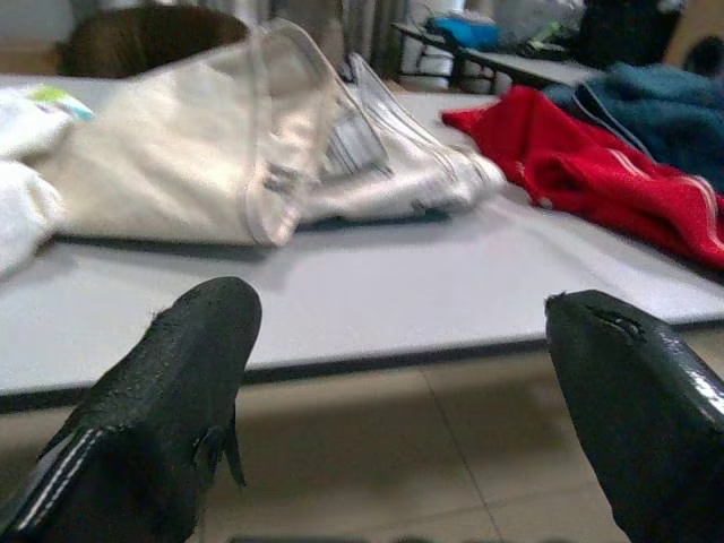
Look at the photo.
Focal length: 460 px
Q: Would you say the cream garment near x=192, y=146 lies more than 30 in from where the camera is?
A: nope
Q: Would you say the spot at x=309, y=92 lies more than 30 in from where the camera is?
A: nope
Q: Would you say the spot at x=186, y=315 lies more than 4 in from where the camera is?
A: nope
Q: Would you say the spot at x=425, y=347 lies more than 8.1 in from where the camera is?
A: yep
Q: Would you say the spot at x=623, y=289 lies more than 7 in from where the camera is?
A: yep
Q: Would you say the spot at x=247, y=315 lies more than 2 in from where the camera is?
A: yep
